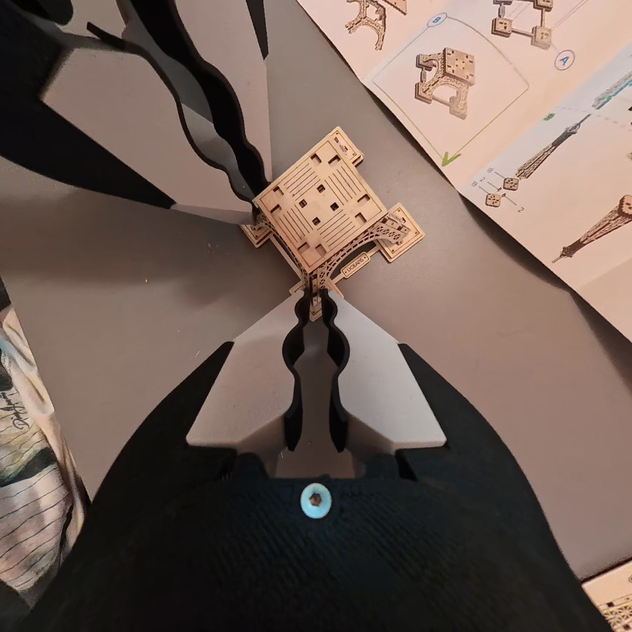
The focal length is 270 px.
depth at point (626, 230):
124 millimetres.
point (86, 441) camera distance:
194 millimetres.
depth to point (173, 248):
179 millimetres.
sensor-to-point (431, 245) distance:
157 millimetres.
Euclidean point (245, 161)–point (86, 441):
223 millimetres.
